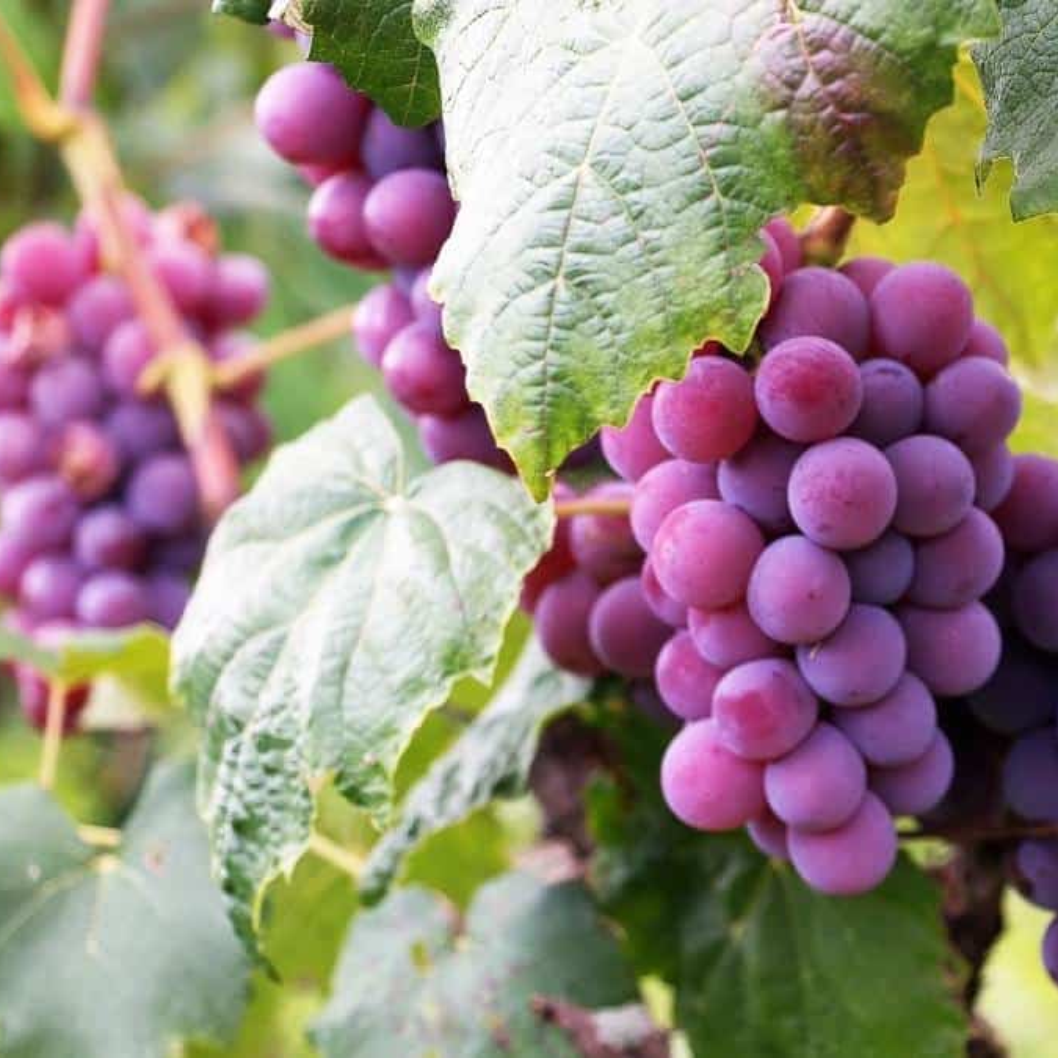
Prompt: If I'm looking through this camera, how far away is the purple grape at (710, 779)?
Response: 53.1 centimetres

Prompt: Give me the depth of the grape leaf at (337, 627).
Response: 54.5 centimetres

Prompt: Next, the distance between the grape leaf at (337, 627) and the purple grape at (710, 779).
Response: 7.9 centimetres

Prompt: Which is closest to the camera between the surface at (566, 47) and the surface at (1025, 655)?
Response: the surface at (566, 47)

Prompt: What depth does the camera see the surface at (387, 657) at?
Response: 53.5 centimetres

Prompt: What's the range from the camera to the surface at (902, 742)?
Response: 52.5 centimetres

